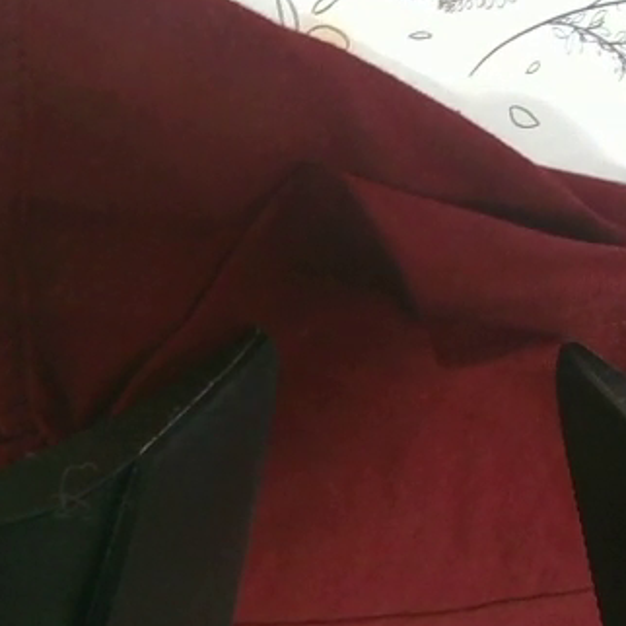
Operator: how far is the maroon cloth at (84, 170) off the gripper centerline, left or right?
Robot: 4.8 centimeters to the left
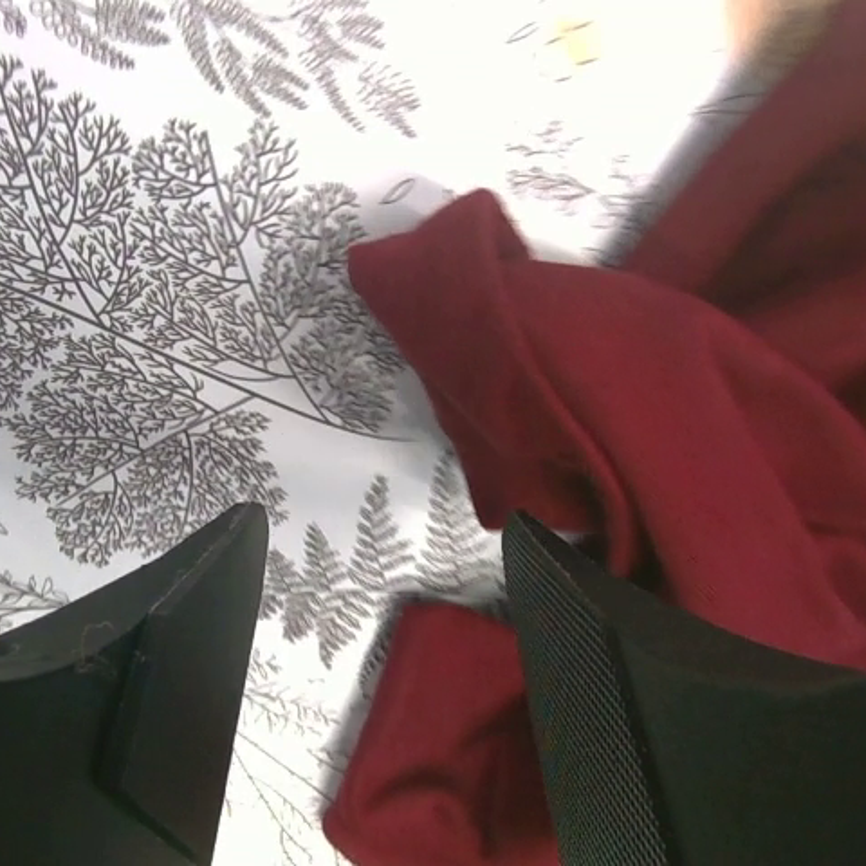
Operator: how far is the maroon cloth at (742, 405) off the gripper centerline, left or right?
Robot: 8.5 centimeters to the right
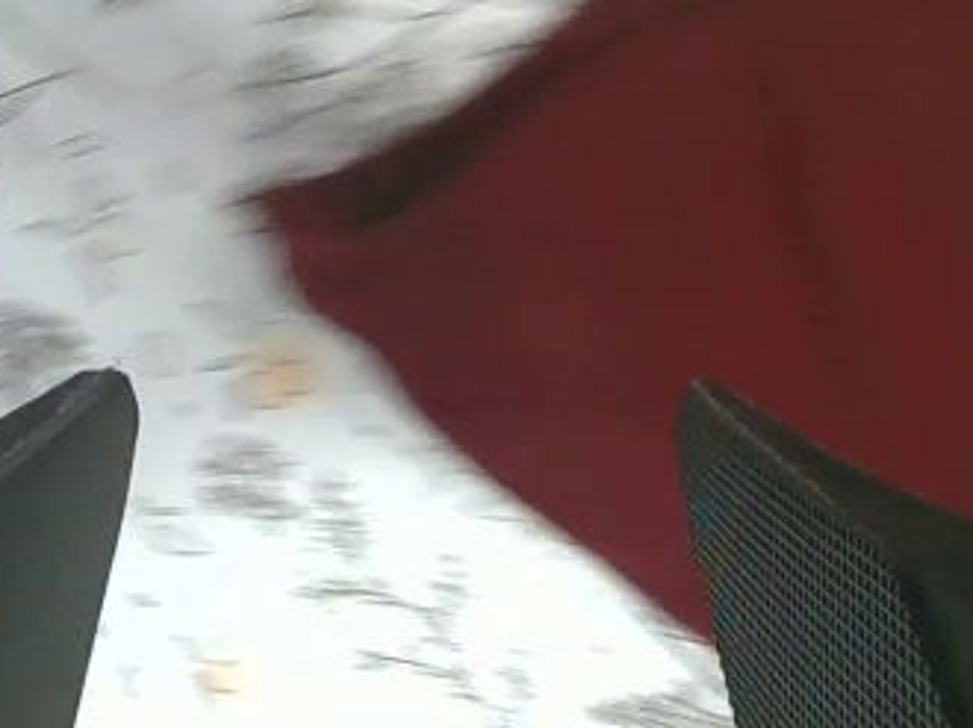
Operator: how far is the maroon cloth at (953, 145) off the gripper centerline, left or right?
Robot: 11.0 centimeters to the right
